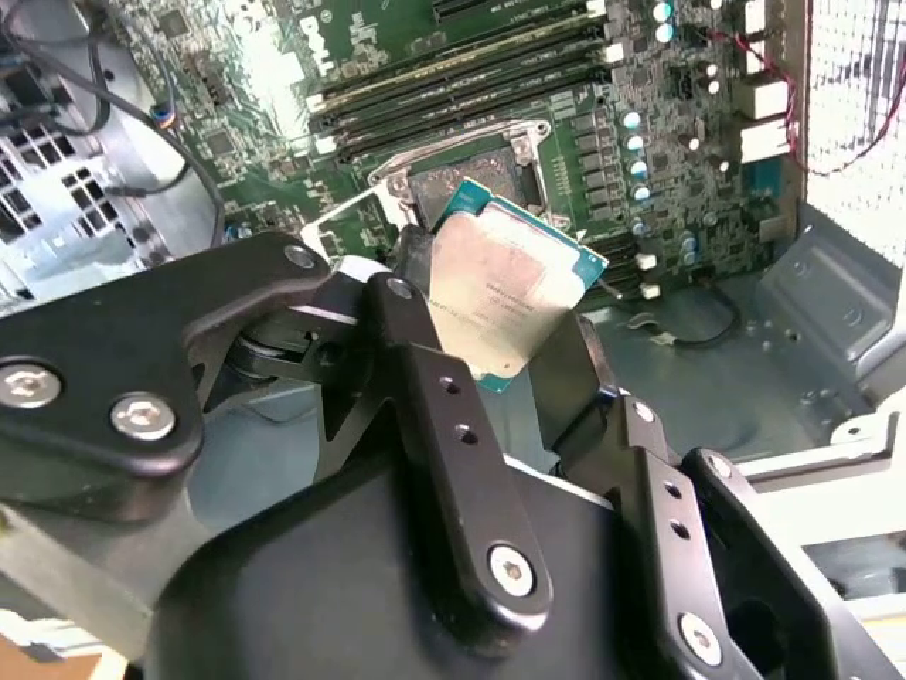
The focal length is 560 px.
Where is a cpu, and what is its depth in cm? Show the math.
Position in the image: (503, 291)
Edges: (430, 249), (553, 326)
Size in the image = √((553 − 430)² + (326 − 249)²) = 145 px
Physical size ≈ 4.0 cm
Depth = focal length × physical size / size in the image = 560 × 4.0 / 145 = 15.4 cm
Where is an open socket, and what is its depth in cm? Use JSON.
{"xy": [455, 167], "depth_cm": 30.6}
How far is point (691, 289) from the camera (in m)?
0.343
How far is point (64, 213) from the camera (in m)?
0.296
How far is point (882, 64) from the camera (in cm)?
29.1
